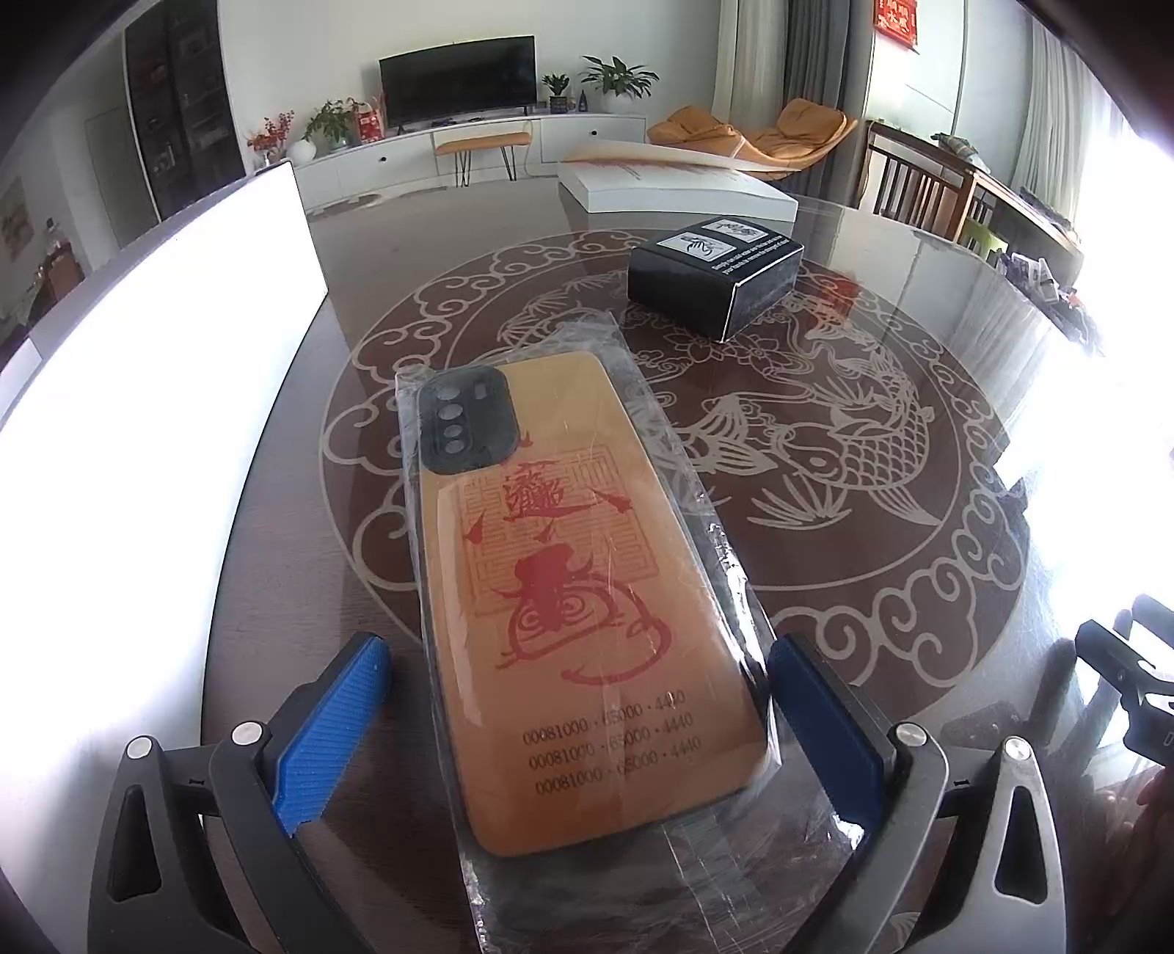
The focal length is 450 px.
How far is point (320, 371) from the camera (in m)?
0.191
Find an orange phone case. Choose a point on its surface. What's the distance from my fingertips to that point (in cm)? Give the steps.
Where the fingertips would meet: pixel (574, 628), depth ≈ 13.1 cm
Orange phone case: pixel (580, 588), depth ≈ 10.6 cm
Ahead = object depth - fingertip depth = 10.6 - 13.1 = -2.5 cm
Right of the fingertips ≈ 0.2 cm
Down from the fingertips ≈ -1.6 cm
Total distance = √(ahead² + right² + down²) = √((-2.5)² + 0.2² + (-1.6)²) = 3.0 cm
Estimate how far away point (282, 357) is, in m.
0.187
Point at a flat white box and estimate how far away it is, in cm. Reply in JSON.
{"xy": [676, 188], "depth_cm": 30.2}
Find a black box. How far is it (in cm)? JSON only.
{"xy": [716, 276], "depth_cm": 17.4}
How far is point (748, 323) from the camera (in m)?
0.207
